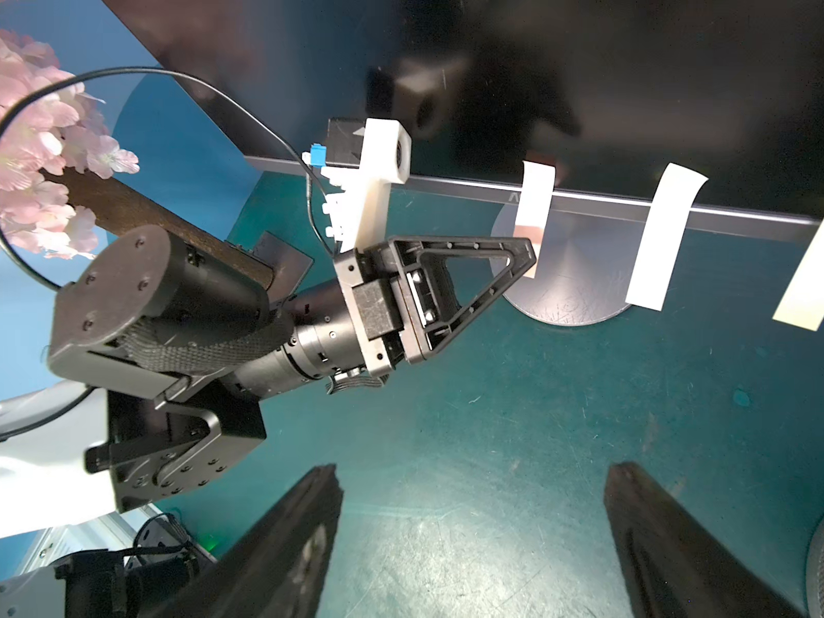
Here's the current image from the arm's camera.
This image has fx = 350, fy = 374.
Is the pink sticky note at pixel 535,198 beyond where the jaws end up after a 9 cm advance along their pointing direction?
yes
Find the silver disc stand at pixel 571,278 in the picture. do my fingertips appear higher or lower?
The fingertips are lower in the picture.
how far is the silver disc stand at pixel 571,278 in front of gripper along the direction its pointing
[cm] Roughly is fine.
31 cm or so.
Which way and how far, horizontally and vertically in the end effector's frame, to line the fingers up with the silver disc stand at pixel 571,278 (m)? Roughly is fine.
Go 0.12 m right and 0.08 m down.
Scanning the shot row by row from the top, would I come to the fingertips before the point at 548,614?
Yes.
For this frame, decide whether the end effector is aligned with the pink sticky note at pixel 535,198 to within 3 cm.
no
